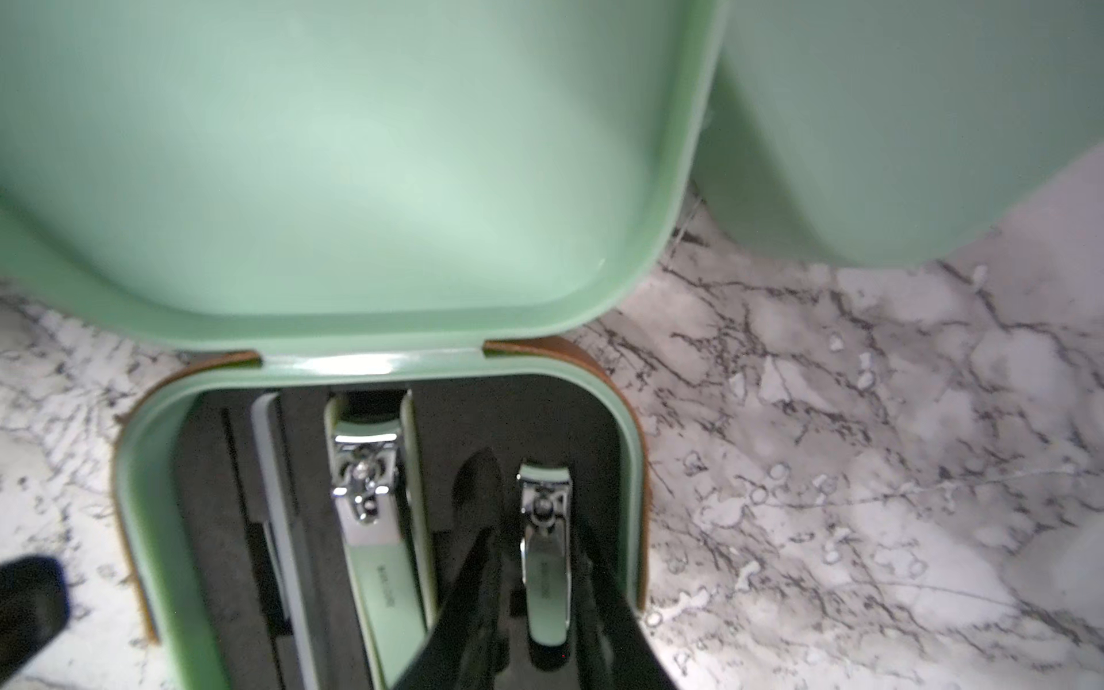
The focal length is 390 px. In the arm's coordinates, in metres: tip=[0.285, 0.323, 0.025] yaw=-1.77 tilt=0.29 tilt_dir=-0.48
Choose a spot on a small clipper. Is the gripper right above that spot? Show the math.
Small clipper: at (544, 574)
Where the gripper would land: (541, 556)
Gap right in the picture: about 0.000 m
Gap up in the picture: about -0.005 m
Picture right, in the arm's axes = (cos(yaw), sin(yaw)) = (cos(-1.77), sin(-1.77)) = (-0.198, -0.980)
Picture up, in the arm's axes = (-sin(yaw), cos(yaw)) = (0.980, -0.198)
Move = gap right * picture right + gap up * picture up = 0.000 * (-0.198, -0.980) + (-0.005) * (0.980, -0.198) = (-0.005, 0.001) m
Target = tip + move = (0.285, 0.323) + (-0.005, 0.001) = (0.280, 0.324) m
Length of the move = sqrt((-0.005)^2 + 0.001^2) = 0.005 m
Lined up (within 0.02 m)? 0.005 < 0.02, so yes
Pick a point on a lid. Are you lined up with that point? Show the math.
Lid: at (358, 150)
Where the gripper would land: (541, 556)
Gap right in the picture: about -0.029 m
Gap up in the picture: about 0.081 m
Picture right, in the arm's axes = (cos(yaw), sin(yaw)) = (cos(-1.77), sin(-1.77)) = (-0.198, -0.980)
Picture up, in the arm's axes = (-sin(yaw), cos(yaw)) = (0.980, -0.198)
Move = gap right * picture right + gap up * picture up = -0.029 * (-0.198, -0.980) + 0.081 * (0.980, -0.198) = (0.085, 0.012) m
Target = tip + move = (0.285, 0.323) + (0.085, 0.012) = (0.370, 0.335) m
Length of the move = sqrt(0.085^2 + 0.012^2) = 0.086 m
Lined up (within 0.02 m)? 0.086 >= 0.02, so no
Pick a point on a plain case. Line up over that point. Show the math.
Plain case: at (896, 119)
Where the gripper would land: (541, 556)
Gap right in the picture: about 0.059 m
Gap up in the picture: about 0.091 m
Picture right, in the arm's axes = (cos(yaw), sin(yaw)) = (cos(-1.77), sin(-1.77)) = (-0.198, -0.980)
Picture up, in the arm's axes = (-sin(yaw), cos(yaw)) = (0.980, -0.198)
Move = gap right * picture right + gap up * picture up = 0.059 * (-0.198, -0.980) + 0.091 * (0.980, -0.198) = (0.077, -0.076) m
Target = tip + move = (0.285, 0.323) + (0.077, -0.076) = (0.362, 0.247) m
Length of the move = sqrt(0.077^2 + (-0.076)^2) = 0.108 m
Lined up already (within 0.02 m)? 0.108 >= 0.02, so no
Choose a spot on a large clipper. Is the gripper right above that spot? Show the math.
Large clipper: at (377, 538)
Where the gripper would land: (541, 556)
Gap right in the picture: about -0.038 m
Gap up in the picture: about 0.009 m
Picture right, in the arm's axes = (cos(yaw), sin(yaw)) = (cos(-1.77), sin(-1.77)) = (-0.198, -0.980)
Picture up, in the arm's axes = (-sin(yaw), cos(yaw)) = (0.980, -0.198)
Move = gap right * picture right + gap up * picture up = -0.038 * (-0.198, -0.980) + 0.009 * (0.980, -0.198) = (0.016, 0.035) m
Target = tip + move = (0.285, 0.323) + (0.016, 0.035) = (0.301, 0.358) m
Length of the move = sqrt(0.016^2 + 0.035^2) = 0.038 m
Lined up (within 0.02 m)? 0.038 >= 0.02, so no
